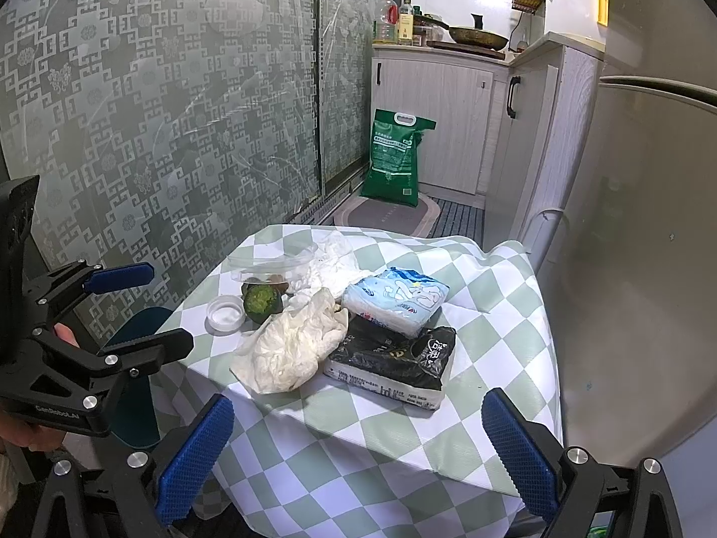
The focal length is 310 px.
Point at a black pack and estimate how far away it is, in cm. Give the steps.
Pixel: (392, 362)
Edge pixels: (338, 347), (446, 369)
Apparent size = √((446 - 338)² + (369 - 347)²) = 110 px
Physical size ≈ 6.3 cm
Distance from the camera = focal length × physical size / apparent size = 310 × 6.3 / 110 = 17.8 cm
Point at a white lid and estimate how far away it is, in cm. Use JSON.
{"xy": [225, 314], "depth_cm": 22.3}
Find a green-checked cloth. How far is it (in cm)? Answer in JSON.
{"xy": [407, 432], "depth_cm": 15.3}
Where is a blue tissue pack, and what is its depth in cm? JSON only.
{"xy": [398, 296], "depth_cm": 19.9}
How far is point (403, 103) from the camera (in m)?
1.138
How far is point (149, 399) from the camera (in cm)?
47.7
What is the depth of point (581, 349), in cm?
26.8
